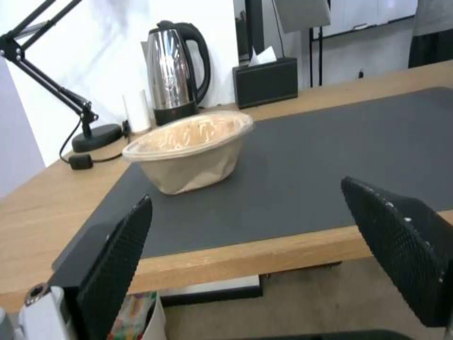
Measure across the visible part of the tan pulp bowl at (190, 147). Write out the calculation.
Real span ≈ 12.4 cm
Edge pixels: (182, 119), (202, 186)
Apparent span = √((202 - 182)² + (186 - 119)²) = 70 px
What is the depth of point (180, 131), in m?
0.425
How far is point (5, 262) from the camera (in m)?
0.324
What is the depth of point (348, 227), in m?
0.240
